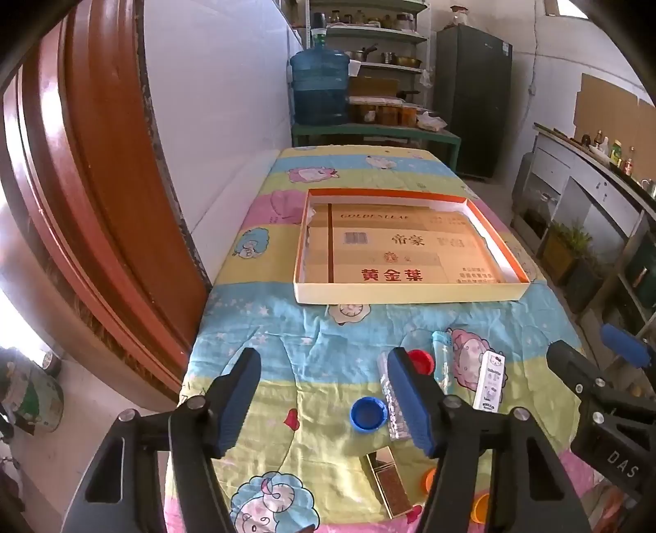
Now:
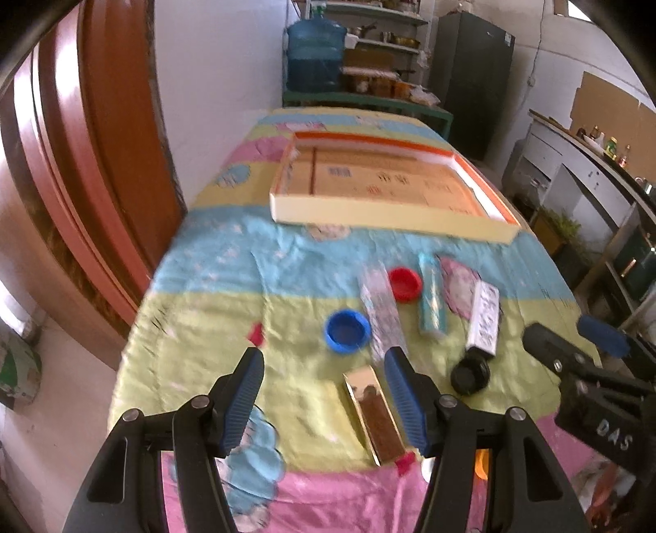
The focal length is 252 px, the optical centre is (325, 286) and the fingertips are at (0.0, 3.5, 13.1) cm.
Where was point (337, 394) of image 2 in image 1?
[360, 467]
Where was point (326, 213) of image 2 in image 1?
[347, 296]
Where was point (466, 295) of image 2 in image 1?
[475, 367]
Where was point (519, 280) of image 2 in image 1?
[526, 338]
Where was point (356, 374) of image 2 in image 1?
[376, 452]
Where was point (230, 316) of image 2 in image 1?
[267, 402]
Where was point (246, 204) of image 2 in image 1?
[269, 281]
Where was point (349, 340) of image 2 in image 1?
[370, 424]
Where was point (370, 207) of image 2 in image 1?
[388, 289]
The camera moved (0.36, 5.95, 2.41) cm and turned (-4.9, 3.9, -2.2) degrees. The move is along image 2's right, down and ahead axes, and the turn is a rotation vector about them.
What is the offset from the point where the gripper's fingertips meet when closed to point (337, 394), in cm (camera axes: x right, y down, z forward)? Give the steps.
Same point in image 1: (360, 467)
Lens distortion: too large to triangulate
Depth ~ 15.0 cm
Right of the camera ~ 0.7 cm
Down from the camera ~ 6.9 cm
Offset = (right, down, depth) - fingertips = (0.7, 6.9, 15.0) - (0.0, 3.5, 13.1) = (0.7, 3.4, 1.9) cm
Would closing now pinch that exact spot? no
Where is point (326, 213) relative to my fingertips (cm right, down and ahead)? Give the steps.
Same point in image 1: (347, 296)
Lens distortion: small
Without the rotation = (347, 296) rotated by (4.9, -3.9, 2.2) degrees = (330, 275)
Disparity in y = 275 - 213 = 62 px
Pixels from centre = 275 - 286 = -11 px
Depth = (focal length * move down - pixels from centre * move ahead) / disparity = (252 * 5.95 - (-11) * 2.41) / 62 = (1499.4 - (-26.51)) / 62 = 1525.91 / 62 = 24.6 cm
Right of the camera ~ 0.1 cm
Down from the camera ~ -7.4 cm
Offset = (right, down, depth) - fingertips = (0.1, -7.4, 24.6) - (0.0, 3.5, 13.1) = (0.1, -10.9, 11.5) cm
Would closing now pinch that exact spot? no
